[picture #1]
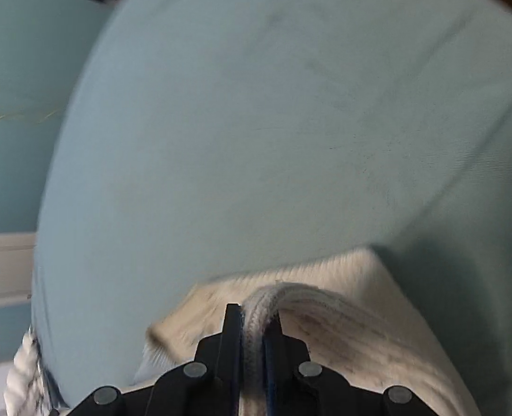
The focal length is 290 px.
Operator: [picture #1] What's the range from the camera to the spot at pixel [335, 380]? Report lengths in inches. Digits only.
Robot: 2.6
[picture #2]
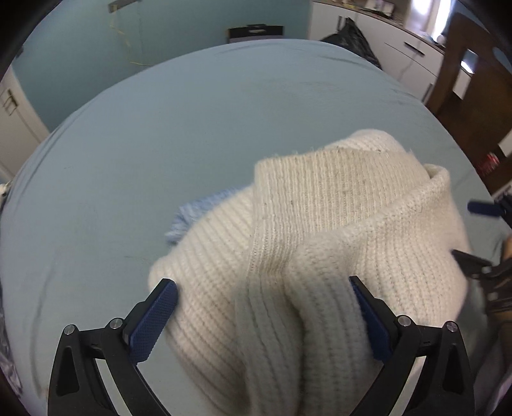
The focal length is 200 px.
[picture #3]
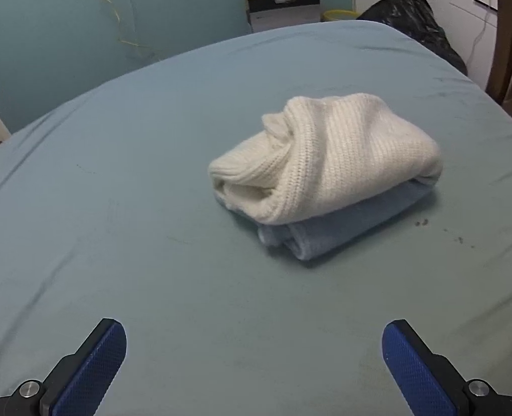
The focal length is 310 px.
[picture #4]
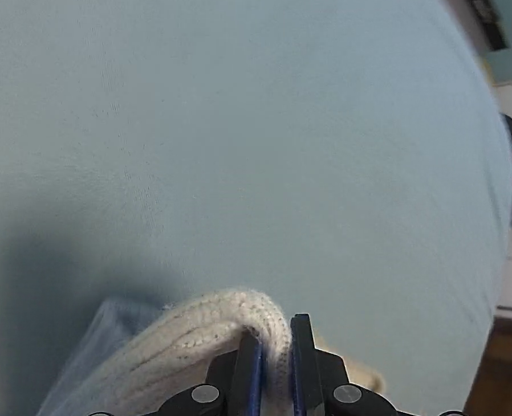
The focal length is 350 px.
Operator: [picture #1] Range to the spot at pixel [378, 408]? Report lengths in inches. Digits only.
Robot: 2.3
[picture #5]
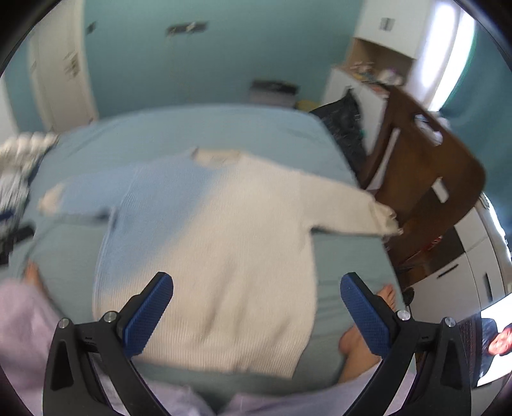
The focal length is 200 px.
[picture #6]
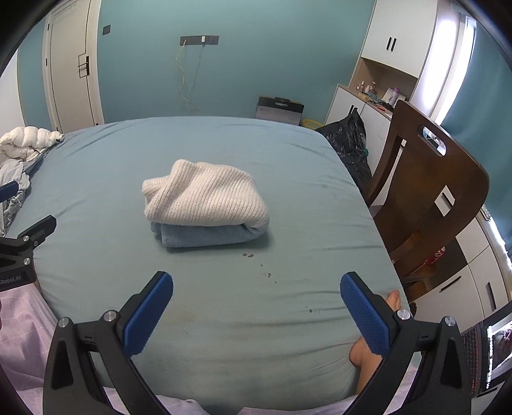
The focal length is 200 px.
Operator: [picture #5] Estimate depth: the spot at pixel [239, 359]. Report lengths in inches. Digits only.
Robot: 13.2
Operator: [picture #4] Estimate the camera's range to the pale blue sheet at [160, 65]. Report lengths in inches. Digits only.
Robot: 9.2
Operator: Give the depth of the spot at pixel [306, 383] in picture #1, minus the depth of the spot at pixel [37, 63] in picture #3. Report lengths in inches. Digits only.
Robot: -49.3
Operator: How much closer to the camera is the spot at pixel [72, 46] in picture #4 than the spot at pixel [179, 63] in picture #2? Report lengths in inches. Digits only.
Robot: 10.5
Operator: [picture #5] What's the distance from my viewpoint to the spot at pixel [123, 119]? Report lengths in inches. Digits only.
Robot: 31.4
